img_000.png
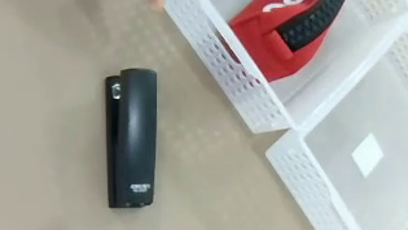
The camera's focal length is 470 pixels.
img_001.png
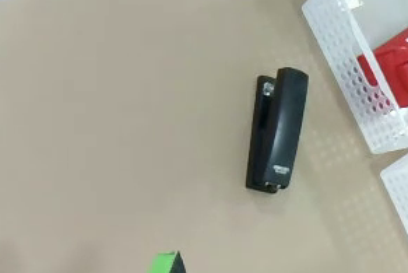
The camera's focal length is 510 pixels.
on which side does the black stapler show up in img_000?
left

